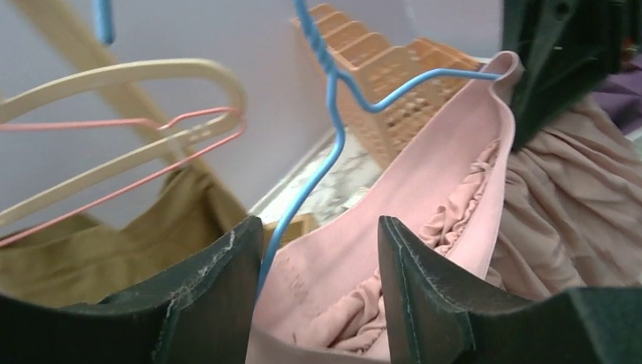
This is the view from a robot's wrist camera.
[INFO] deeper of pixel <287, 151> and pixel <536, 129>: pixel <287, 151>
[INFO] pixel <495, 127> distance to camera: 22.5 cm
[INFO] distance camera to pixel <142, 31>: 63.0 cm
[INFO] camera range to pixel <167, 148>: 38.3 cm
